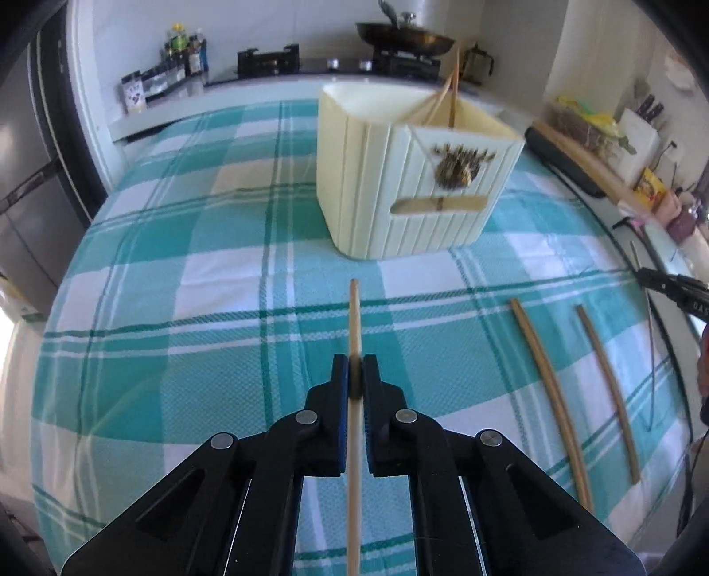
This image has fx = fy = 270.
[request] From this vantage point, how far off is the surface at (x=437, y=74)? Round it. Reply in plain English.
[reply] Close to 25 inches.
[request] Check if the surface at (x=254, y=402) is closer to camera than the surface at (x=340, y=336).
[reply] yes
[request] Is it the surface at (x=418, y=396) or the surface at (x=269, y=272) that's farther from the camera? Reply in plain English.
[reply] The surface at (x=269, y=272), by depth.
[request] please estimate depth for the surface at (x=582, y=367)
Round it. Reply in plain English.
[reply] About 7 inches from the camera.
[request] Report the point-to-point distance between the surface at (x=254, y=402) and the surface at (x=479, y=248). Round it. Reply in plain English.
[reply] The distance is about 10 inches.
[request] In this picture, how far from the camera is the surface at (x=479, y=248)? Round it. Reply in plain English.
[reply] Roughly 10 inches from the viewpoint.
